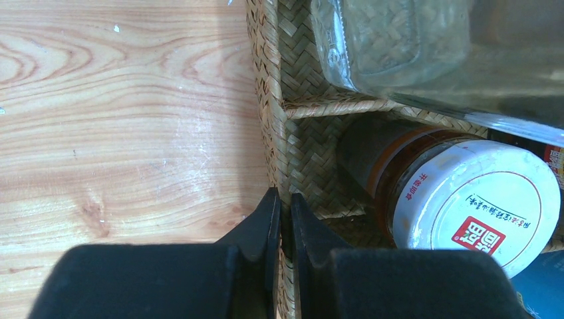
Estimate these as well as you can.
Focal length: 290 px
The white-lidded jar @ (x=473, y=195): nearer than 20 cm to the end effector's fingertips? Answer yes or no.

yes

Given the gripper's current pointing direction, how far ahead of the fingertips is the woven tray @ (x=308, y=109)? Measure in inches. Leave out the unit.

0.3

